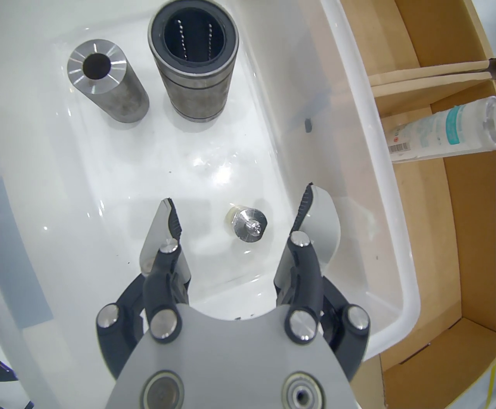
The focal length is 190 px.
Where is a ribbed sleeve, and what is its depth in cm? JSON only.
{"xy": [194, 65], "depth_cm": 10.3}
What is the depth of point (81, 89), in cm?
11.0
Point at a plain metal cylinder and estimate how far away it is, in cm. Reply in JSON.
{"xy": [106, 83], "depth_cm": 11.2}
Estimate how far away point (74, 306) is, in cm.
15.4
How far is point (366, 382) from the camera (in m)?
0.199
